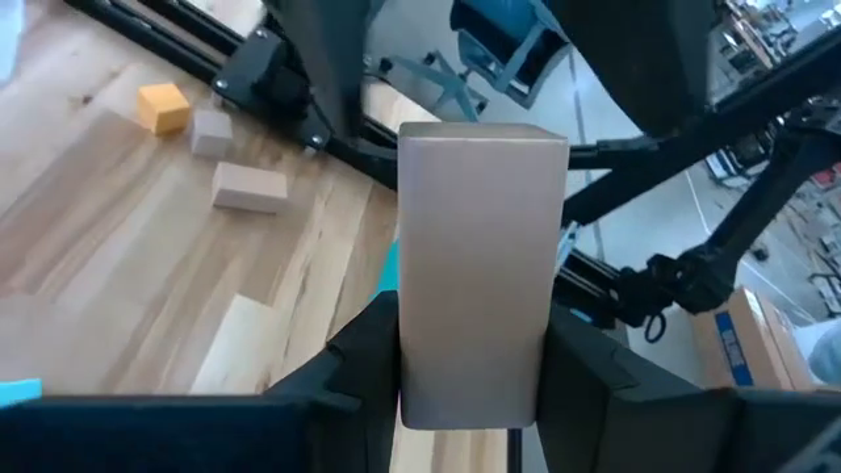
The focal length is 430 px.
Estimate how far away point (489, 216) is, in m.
0.076
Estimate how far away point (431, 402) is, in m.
0.089
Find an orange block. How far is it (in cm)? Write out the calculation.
Location: (162, 100)
Edge pixels: (138, 109), (189, 109)
Size in pixels = 189 - 138 = 51 px
Actual size ~ 4.3 cm
Depth = focal length * actual size / size in pixels = 430 * 4.3 / 51 = 36.3 cm
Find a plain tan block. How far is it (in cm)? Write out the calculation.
Location: (250, 188)
Edge pixels: (246, 210), (252, 168)
Size in pixels = sqrt((252 - 246)**2 + (210 - 168)**2) = 42 px
Actual size ~ 3.9 cm
Depth = focal length * actual size / size in pixels = 430 * 3.9 / 42 = 39.9 cm
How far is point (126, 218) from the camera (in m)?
0.342
